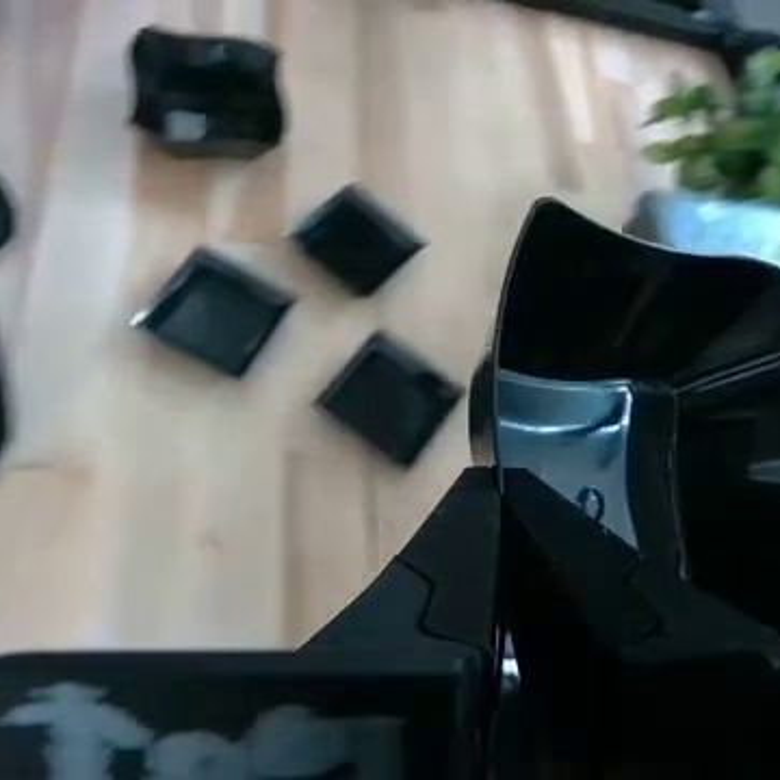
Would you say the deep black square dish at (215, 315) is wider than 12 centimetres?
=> No.
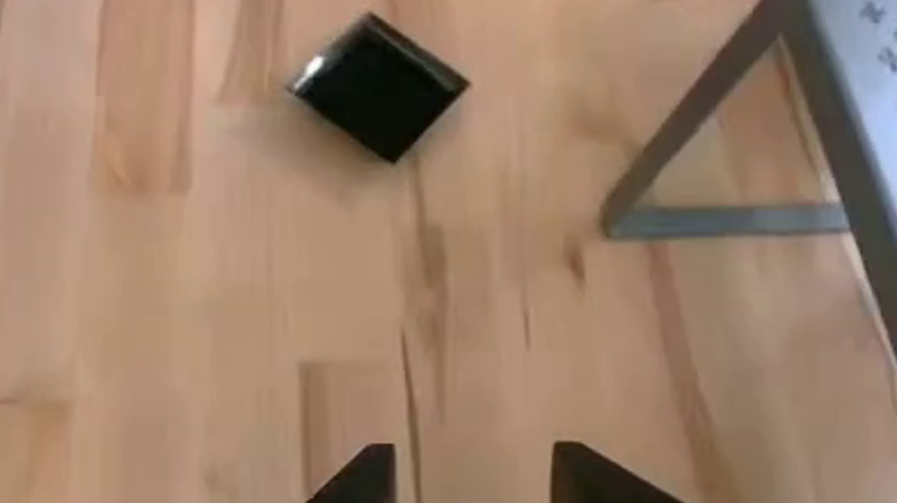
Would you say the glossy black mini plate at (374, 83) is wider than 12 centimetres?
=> No.
